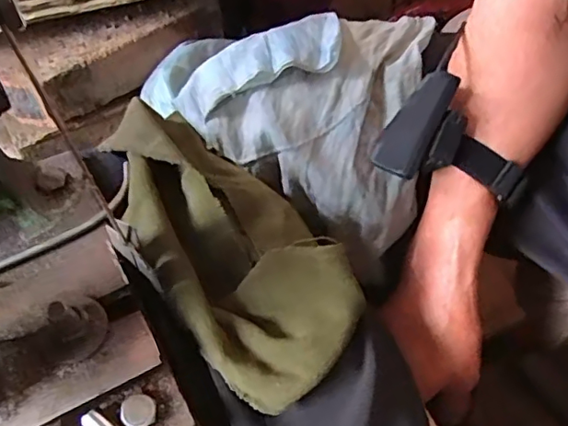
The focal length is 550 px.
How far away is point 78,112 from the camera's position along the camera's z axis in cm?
50.6

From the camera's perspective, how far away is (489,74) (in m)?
0.366

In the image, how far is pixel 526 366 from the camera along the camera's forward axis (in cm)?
67.5

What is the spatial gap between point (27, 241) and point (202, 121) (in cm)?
15.3

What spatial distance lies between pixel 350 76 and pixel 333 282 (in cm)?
16.0

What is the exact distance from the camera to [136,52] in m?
0.506

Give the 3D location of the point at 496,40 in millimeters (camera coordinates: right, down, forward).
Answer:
(136, -111, 365)

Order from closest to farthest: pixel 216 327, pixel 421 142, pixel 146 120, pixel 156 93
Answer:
1. pixel 216 327
2. pixel 421 142
3. pixel 146 120
4. pixel 156 93

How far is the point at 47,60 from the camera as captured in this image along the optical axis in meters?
0.479

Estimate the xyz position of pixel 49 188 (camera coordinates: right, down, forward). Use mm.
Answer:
(-158, -17, 364)

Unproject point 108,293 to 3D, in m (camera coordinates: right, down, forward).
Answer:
(-0.102, 0.047, 0.314)

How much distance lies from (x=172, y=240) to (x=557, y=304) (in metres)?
0.352

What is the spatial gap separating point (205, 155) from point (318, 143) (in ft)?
0.275

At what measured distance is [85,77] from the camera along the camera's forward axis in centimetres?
48.8

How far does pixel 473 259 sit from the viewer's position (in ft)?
1.206

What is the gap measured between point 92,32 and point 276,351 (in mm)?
363

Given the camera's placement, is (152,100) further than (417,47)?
Yes

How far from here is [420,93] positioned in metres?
0.359

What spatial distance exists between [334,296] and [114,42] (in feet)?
1.067

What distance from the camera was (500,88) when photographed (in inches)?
14.34

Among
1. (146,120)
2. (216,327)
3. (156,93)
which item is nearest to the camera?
(216,327)

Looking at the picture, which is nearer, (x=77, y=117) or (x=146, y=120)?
(x=146, y=120)
